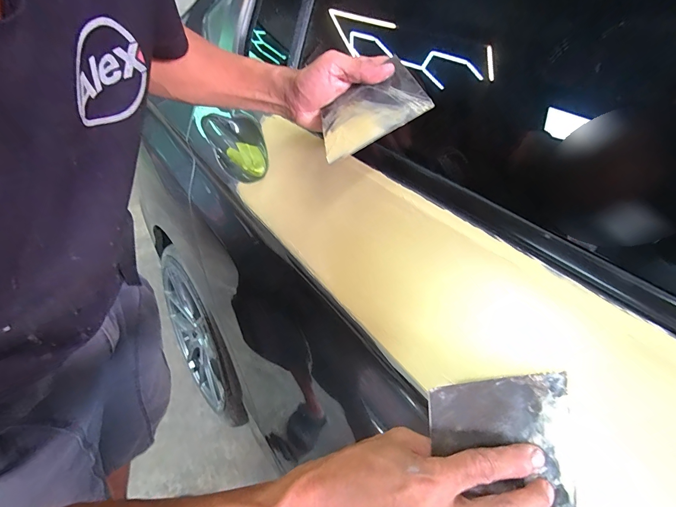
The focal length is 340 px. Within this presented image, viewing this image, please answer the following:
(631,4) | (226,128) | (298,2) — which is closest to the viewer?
(298,2)

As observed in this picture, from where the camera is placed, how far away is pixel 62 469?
1.367 feet

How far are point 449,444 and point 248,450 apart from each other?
99.3cm

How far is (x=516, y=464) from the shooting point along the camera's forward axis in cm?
24.0

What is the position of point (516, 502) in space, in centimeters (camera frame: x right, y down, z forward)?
(11.7, 16.3, 22.2)

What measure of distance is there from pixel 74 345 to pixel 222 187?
0.33 meters

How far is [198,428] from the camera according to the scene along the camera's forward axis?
3.733ft

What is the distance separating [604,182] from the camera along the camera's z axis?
1.667 ft

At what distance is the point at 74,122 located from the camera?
24.7cm

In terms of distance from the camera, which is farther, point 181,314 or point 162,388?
point 181,314

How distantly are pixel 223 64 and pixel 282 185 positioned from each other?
0.16 metres

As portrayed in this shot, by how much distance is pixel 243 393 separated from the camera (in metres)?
0.79

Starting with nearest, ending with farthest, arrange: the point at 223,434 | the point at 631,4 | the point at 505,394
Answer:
the point at 505,394 → the point at 631,4 → the point at 223,434

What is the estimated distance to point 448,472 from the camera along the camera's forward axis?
0.23 metres

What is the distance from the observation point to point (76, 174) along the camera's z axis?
276 millimetres

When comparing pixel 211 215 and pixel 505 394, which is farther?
pixel 211 215

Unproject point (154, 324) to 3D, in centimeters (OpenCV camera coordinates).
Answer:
(-34.6, 13.3, 64.2)

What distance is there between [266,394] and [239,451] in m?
0.32

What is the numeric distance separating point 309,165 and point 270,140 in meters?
0.11

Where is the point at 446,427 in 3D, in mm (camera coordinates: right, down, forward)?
(86, 139, 270)

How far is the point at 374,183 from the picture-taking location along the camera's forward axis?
0.39 metres

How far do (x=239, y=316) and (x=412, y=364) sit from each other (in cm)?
63.3

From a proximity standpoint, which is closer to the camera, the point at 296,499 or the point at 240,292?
the point at 296,499
